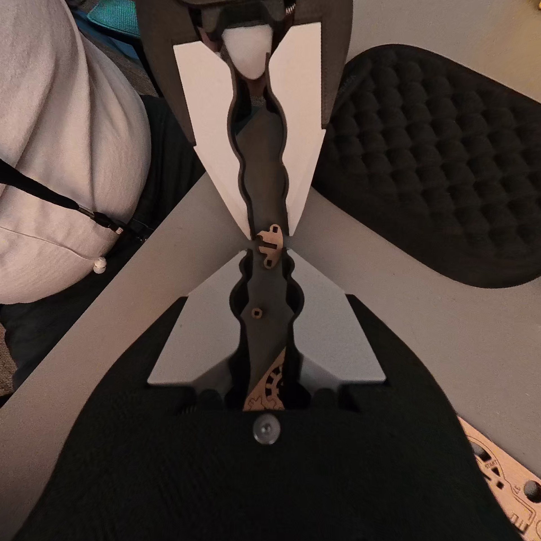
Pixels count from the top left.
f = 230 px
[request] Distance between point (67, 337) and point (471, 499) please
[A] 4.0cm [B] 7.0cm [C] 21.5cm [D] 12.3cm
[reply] [C] 21.5cm
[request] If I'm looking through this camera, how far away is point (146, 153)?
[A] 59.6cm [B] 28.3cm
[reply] [B] 28.3cm
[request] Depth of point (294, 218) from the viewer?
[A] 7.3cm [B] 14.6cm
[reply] [B] 14.6cm
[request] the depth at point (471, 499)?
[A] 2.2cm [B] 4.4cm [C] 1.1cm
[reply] [B] 4.4cm
